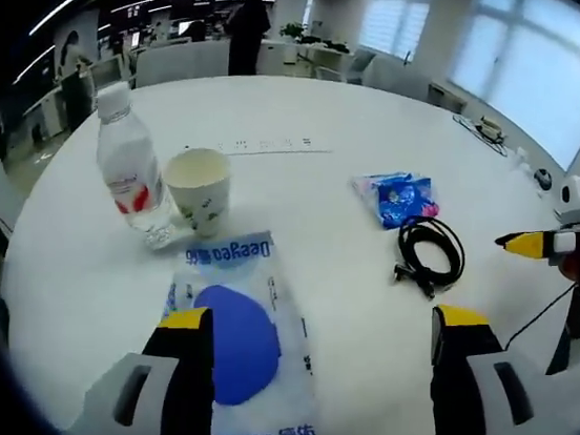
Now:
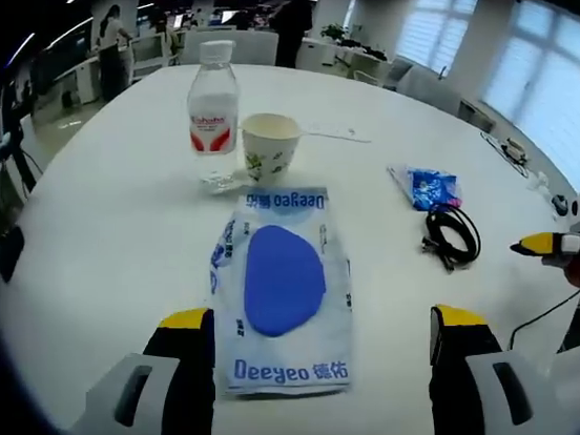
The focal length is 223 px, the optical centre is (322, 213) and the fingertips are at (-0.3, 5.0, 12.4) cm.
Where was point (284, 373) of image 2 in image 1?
out of view
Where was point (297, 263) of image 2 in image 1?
[247, 325]
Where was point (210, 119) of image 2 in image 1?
[121, 181]
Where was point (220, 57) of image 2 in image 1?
[119, 106]
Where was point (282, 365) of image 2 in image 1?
[246, 433]
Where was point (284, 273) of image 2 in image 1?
[233, 340]
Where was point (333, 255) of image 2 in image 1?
[286, 312]
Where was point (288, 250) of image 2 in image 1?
[235, 312]
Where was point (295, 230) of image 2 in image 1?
[240, 288]
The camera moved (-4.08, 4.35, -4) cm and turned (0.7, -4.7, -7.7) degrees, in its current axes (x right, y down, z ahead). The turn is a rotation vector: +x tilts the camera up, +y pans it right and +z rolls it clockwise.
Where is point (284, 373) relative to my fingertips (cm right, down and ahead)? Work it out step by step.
Same point in image 1: out of view, so can't triangulate
Depth ≈ 13.4 cm
Right of the camera ≈ -2.9 cm
Down from the camera ≈ 12.1 cm
Offset = (right, down, depth) - fingertips = (-2.9, 12.1, 13.4) - (-0.3, 5.0, 12.4) = (-2.6, 7.1, 1.0) cm
Would the fingertips close on that exact spot? no
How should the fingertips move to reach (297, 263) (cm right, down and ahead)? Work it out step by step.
Same point in image 1: (247, 325)
Lens distortion: too large to triangulate
Depth ≈ 20.9 cm
Right of the camera = (x - centre x) · depth / focal length = (297 - 322) · 20.9 / 223 = -2.3 cm
Down from the camera = (y - centre y) · depth / focal length = (263 - 213) · 20.9 / 223 = 4.7 cm
Offset = (right, down, depth) - fingertips = (-2.3, 4.7, 20.9) - (-0.3, 5.0, 12.4) = (-2.0, -0.3, 8.5) cm
Would the fingertips close on that exact spot? no
